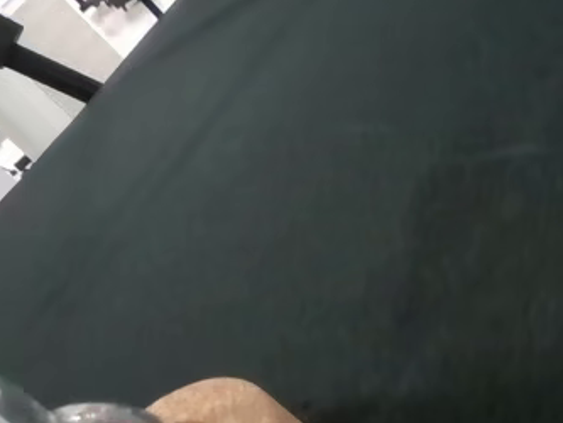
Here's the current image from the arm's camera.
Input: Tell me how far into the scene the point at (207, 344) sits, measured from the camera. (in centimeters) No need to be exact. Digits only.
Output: 30
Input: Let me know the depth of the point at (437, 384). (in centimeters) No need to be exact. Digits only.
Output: 21
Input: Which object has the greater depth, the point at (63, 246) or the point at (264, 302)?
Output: point at (63, 246)
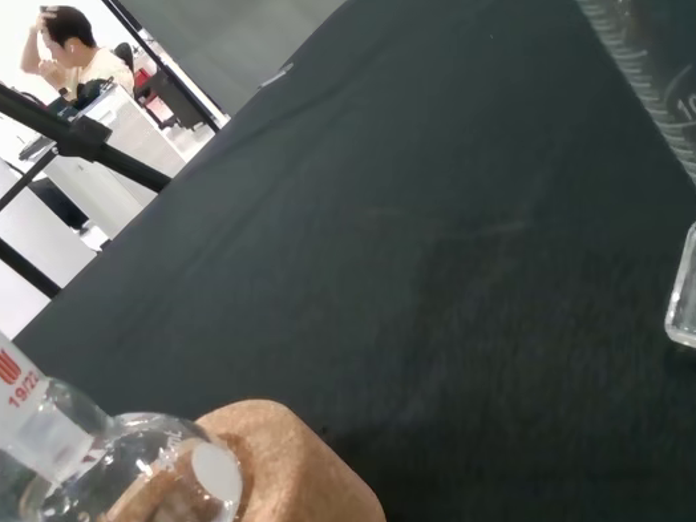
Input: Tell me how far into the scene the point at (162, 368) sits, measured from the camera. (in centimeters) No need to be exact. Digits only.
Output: 35
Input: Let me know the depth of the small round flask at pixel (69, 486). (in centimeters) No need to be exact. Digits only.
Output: 15
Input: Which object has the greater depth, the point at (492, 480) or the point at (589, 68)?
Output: point at (589, 68)
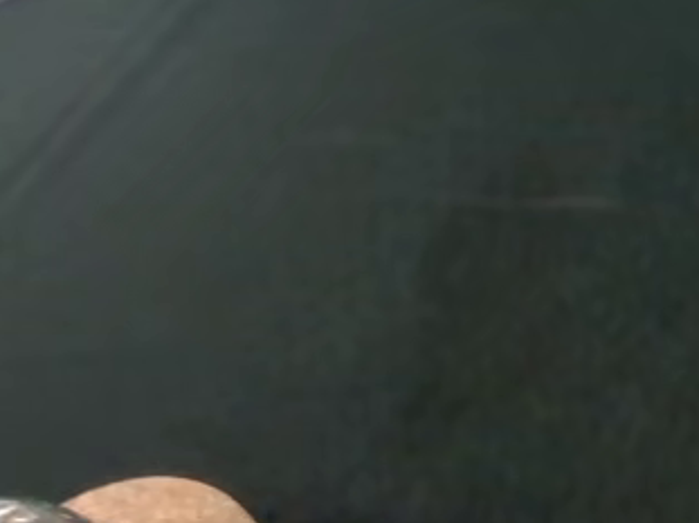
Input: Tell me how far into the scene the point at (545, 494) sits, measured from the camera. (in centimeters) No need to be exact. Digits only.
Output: 20
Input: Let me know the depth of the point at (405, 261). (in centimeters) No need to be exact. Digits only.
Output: 28
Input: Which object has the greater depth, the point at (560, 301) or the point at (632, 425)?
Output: point at (560, 301)
